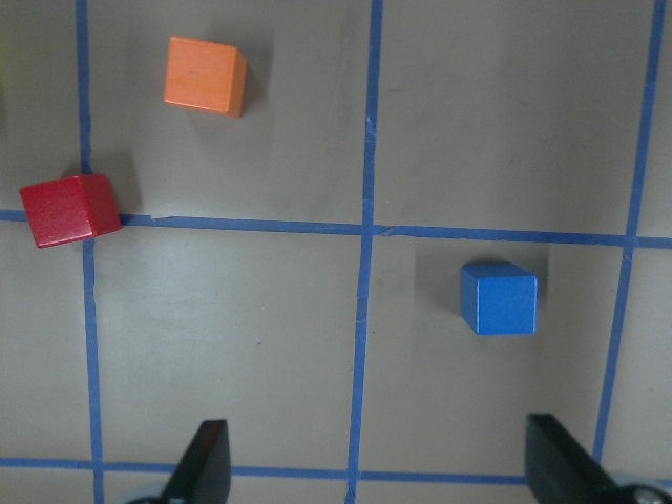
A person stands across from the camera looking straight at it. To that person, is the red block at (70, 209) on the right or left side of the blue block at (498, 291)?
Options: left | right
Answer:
right
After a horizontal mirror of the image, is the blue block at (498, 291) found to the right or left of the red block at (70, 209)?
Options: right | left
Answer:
left
